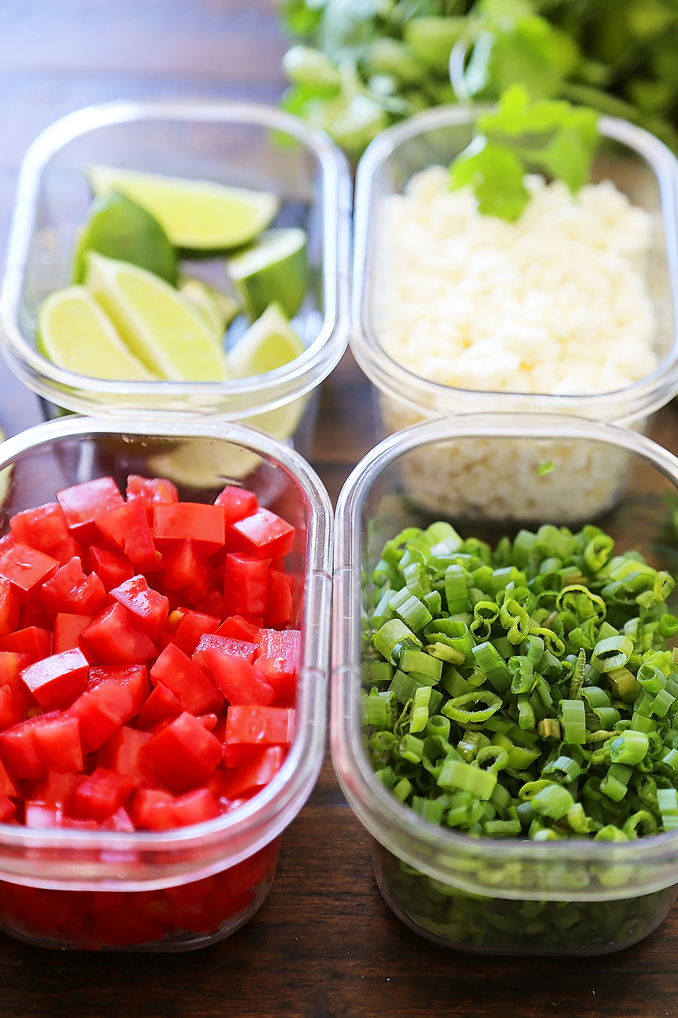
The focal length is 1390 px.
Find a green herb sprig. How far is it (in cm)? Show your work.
Location: (524, 151)
Endpoints: (451, 188), (596, 113)
Size in pixels = √((596 - 451)² + (188 - 113)²) = 163 px
Real size ≈ 5.0 cm
Distance from the camera = focal length · real size / size in pixels = 1390 · 5.0 / 163 = 42.6 cm
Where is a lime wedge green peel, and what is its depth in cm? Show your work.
Location: (192, 206)
Endpoints: (89, 178), (265, 227)
Size in pixels = √((265 - 89)² + (227 - 178)²) = 183 px
Real size ≈ 5.9 cm
Distance from the camera = focal length · real size / size in pixels = 1390 · 5.9 / 183 = 44.8 cm
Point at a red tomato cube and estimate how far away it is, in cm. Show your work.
Location: (102, 712)
Endpoints: (80, 739), (124, 685)
Size in pixels = √((124 - 80)² + (739 - 685)²) = 70 px
Real size ≈ 1.6 cm
Distance from the camera = focal length · real size / size in pixels = 1390 · 1.6 / 70 = 31.8 cm
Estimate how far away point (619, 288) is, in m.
0.417
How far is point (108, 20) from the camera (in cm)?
52.3
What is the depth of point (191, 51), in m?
0.514
